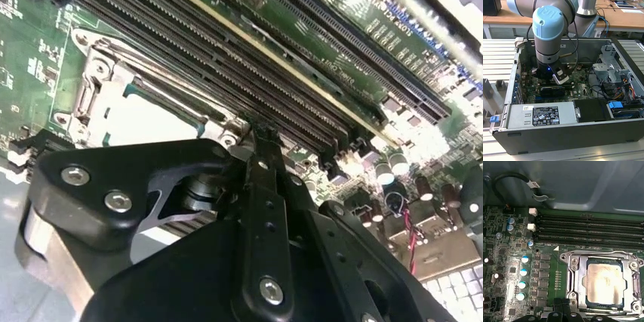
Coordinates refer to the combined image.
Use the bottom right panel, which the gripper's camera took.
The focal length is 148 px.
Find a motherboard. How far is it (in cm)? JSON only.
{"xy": [501, 265], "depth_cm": 17.4}
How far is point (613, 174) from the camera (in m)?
0.131
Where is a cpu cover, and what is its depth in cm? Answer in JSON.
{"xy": [602, 257], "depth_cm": 17.2}
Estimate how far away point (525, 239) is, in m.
0.182
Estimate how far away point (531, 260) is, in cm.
17.6
